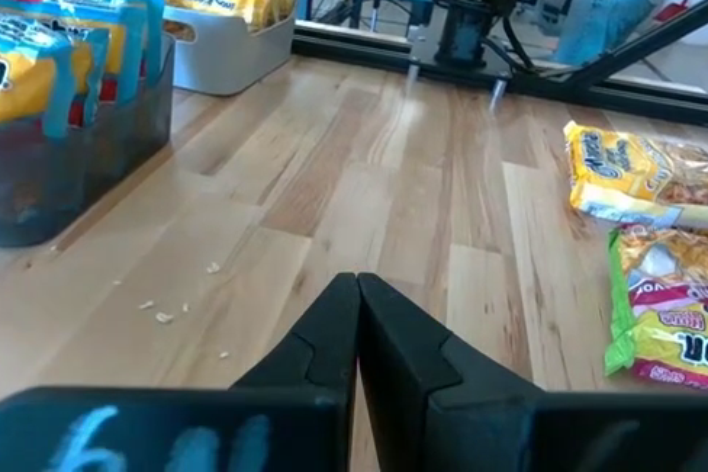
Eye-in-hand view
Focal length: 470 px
Input: From the fingertips, how far forward (along the gripper axis) is the yellow Maruchan noodle packet near [649, 182]? No need to be exact.
Output: 24 centimeters
Input: Estimate how far the yellow Maruchan noodle packet near [649, 182] sits to the left or right of the gripper tips. No need to be exact.
Output: right 24 centimeters
